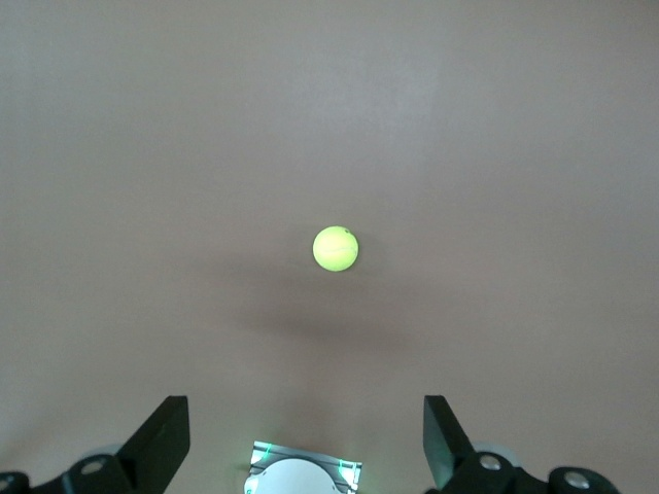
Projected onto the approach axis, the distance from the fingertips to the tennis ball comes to 16.3 in.
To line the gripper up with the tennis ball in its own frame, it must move 1.4 in up.
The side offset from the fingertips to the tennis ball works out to 0.5 in right.
